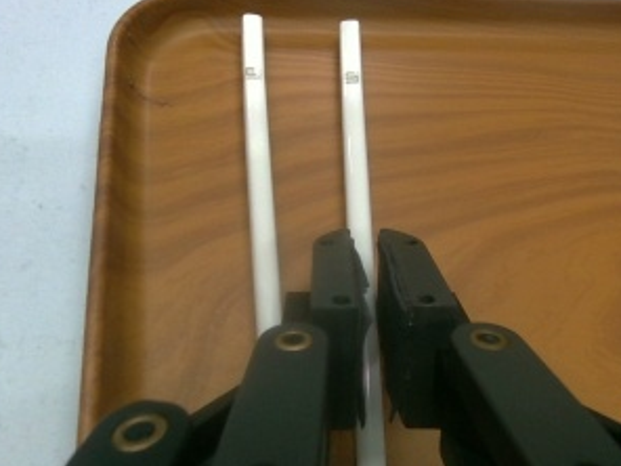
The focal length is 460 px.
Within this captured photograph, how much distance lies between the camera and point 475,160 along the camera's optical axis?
144 mm

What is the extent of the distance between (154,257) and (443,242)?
77 millimetres

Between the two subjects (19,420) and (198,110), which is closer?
(19,420)

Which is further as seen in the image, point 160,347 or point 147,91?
point 147,91

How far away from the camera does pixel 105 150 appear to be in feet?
0.386

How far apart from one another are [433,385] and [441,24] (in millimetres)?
150

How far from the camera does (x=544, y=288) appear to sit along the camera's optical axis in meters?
0.124

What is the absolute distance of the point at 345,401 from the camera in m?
0.075

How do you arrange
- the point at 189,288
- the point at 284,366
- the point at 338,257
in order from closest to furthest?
the point at 284,366 < the point at 338,257 < the point at 189,288

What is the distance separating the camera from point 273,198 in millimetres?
127

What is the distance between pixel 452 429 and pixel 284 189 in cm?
7.9

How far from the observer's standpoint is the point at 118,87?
132mm

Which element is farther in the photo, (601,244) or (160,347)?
(601,244)

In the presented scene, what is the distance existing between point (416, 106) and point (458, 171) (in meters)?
0.028

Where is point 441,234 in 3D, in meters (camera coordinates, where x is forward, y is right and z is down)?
(0.128, 0.037, 0.000)

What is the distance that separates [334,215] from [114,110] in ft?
0.219

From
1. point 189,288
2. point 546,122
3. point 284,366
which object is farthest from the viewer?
point 546,122

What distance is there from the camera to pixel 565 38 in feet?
0.607

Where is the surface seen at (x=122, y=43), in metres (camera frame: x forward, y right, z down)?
(0.140, -0.057, -0.058)

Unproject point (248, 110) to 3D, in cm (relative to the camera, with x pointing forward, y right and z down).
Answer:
(13.7, -1.8, -3.7)

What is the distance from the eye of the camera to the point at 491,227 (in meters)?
0.132

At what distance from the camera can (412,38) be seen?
171 mm
